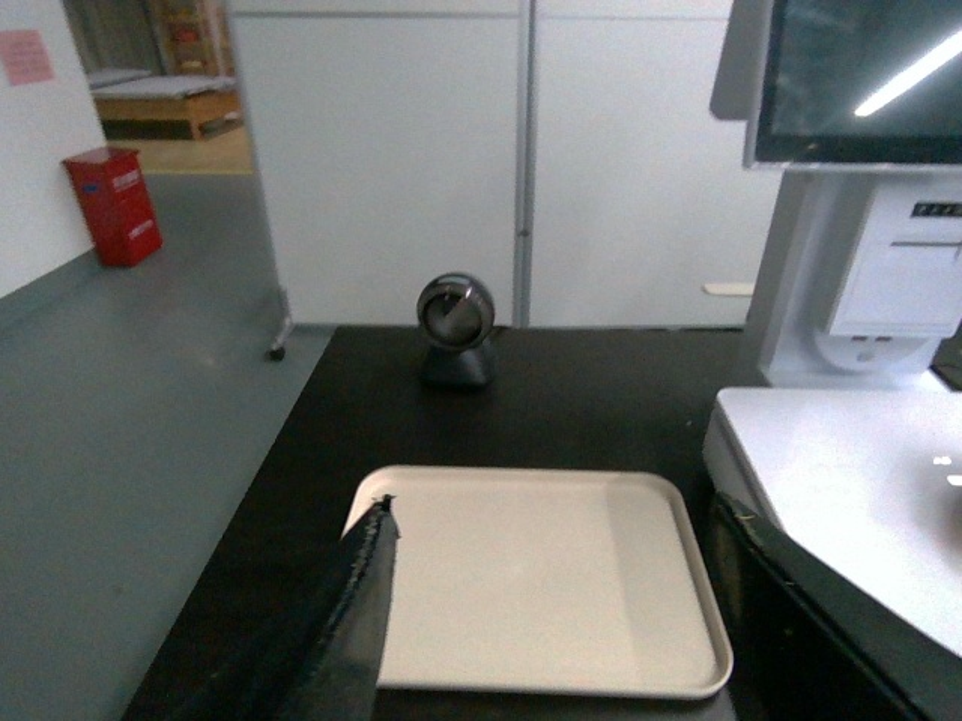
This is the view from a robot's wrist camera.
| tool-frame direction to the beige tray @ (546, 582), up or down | down |
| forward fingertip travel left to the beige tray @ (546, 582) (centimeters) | 26 |
